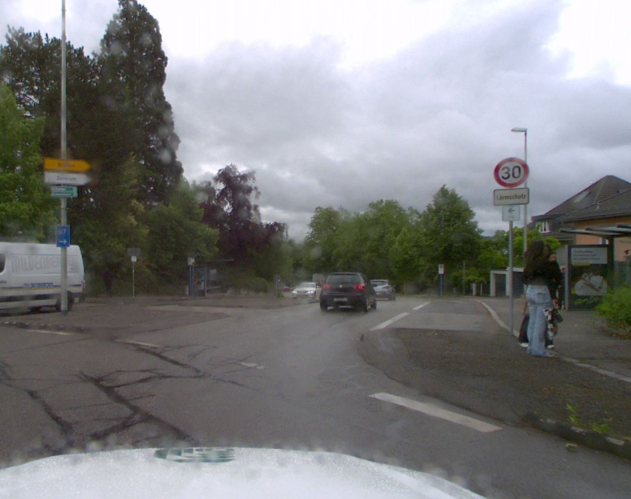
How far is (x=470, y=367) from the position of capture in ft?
23.1

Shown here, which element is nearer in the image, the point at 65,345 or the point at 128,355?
the point at 128,355

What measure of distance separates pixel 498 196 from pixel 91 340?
8.68 metres

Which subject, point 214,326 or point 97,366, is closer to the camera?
point 97,366

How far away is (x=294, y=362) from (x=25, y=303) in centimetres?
1135

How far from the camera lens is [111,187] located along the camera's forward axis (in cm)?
3001

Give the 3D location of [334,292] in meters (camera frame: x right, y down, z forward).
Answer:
(0.45, 1.55, 18.62)

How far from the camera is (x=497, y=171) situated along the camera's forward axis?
1119 cm

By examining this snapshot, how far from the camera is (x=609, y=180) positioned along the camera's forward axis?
60.5 m

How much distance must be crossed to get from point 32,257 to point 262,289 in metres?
37.7

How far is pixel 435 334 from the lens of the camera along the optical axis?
1059 centimetres

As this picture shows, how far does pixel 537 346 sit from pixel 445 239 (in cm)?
4621

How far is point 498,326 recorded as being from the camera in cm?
1417

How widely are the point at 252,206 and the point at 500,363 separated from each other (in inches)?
1589

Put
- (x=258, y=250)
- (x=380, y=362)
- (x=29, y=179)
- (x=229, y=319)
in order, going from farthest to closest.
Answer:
(x=258, y=250)
(x=29, y=179)
(x=229, y=319)
(x=380, y=362)

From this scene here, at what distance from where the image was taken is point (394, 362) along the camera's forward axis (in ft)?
24.5

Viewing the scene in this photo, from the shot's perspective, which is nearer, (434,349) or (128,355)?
(128,355)

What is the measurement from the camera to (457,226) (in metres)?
53.6

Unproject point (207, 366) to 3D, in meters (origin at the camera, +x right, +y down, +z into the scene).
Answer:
(-1.65, 1.74, 7.25)

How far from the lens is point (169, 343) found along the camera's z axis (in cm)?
924

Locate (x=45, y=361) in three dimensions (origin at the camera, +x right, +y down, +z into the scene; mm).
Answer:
(-4224, 1752, 6966)

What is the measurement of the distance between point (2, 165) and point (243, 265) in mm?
27738

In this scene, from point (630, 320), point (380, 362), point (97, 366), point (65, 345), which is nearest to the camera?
point (97, 366)
